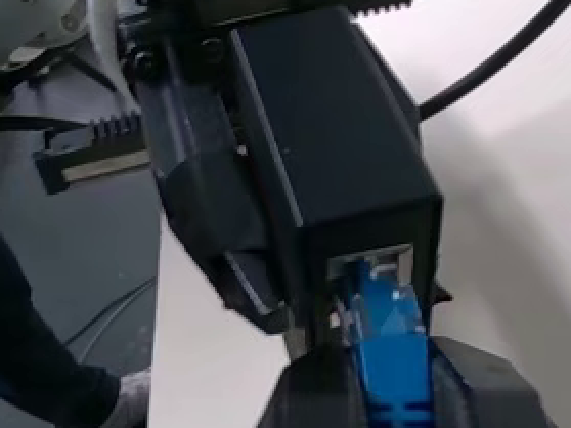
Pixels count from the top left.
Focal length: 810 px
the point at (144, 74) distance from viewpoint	6.1 inches
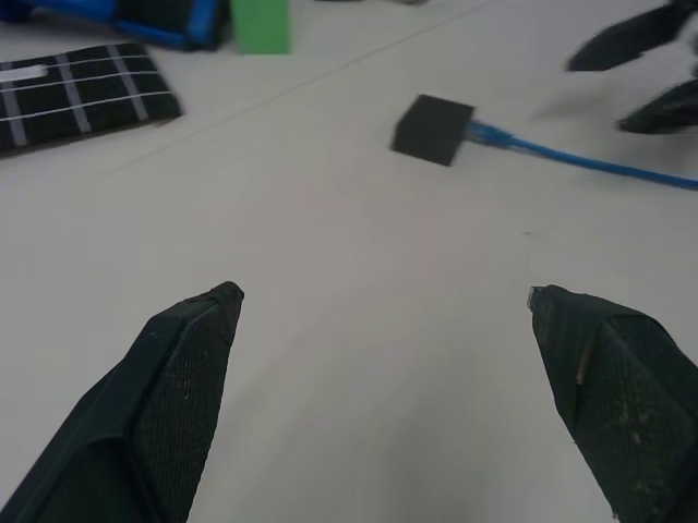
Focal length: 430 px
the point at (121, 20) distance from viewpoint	15.2 inches
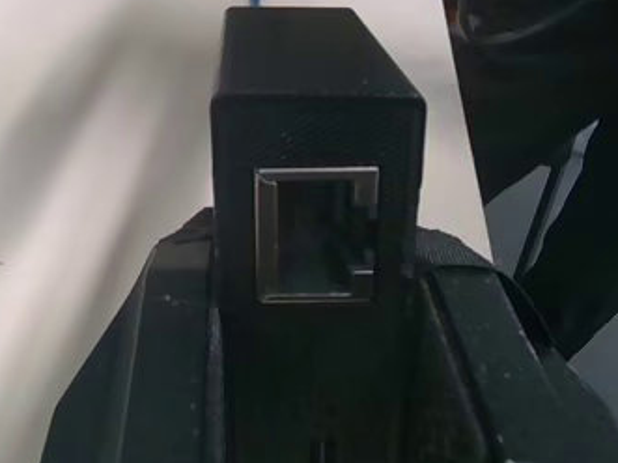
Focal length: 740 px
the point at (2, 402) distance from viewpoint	6.3 inches
